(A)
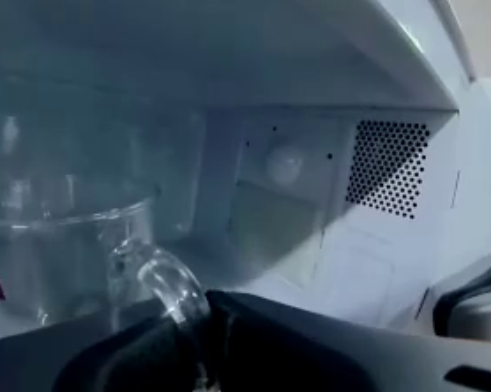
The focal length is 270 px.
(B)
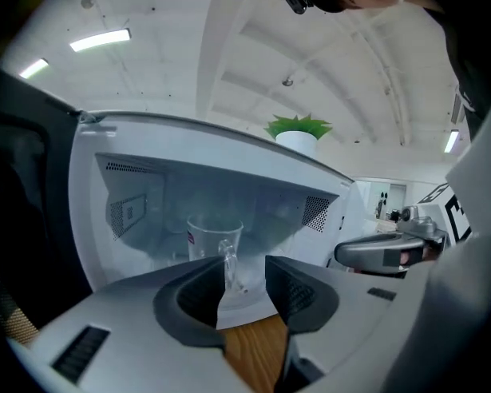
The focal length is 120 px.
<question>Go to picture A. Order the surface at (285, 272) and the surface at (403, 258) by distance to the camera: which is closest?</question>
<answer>surface at (403, 258)</answer>
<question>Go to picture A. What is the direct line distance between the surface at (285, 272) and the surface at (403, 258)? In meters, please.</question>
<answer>0.108</answer>
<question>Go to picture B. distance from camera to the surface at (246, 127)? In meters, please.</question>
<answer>4.953</answer>
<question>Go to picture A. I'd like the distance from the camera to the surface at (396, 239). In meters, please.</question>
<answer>0.171</answer>
